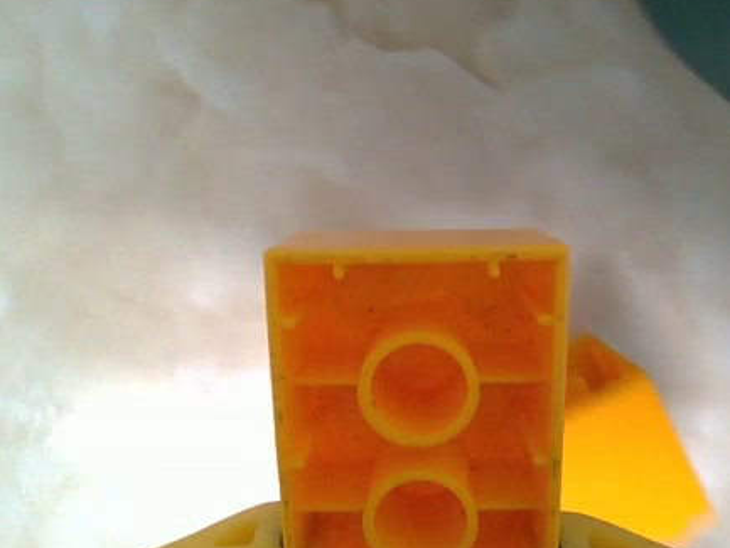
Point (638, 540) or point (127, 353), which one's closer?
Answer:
point (638, 540)
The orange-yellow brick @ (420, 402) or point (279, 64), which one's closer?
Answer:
the orange-yellow brick @ (420, 402)
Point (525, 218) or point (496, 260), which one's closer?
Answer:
point (496, 260)
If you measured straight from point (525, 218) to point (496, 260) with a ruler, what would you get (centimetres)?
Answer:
8.6 centimetres
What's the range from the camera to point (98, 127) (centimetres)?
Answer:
14.3 centimetres
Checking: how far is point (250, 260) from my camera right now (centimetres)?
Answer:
14.9 centimetres
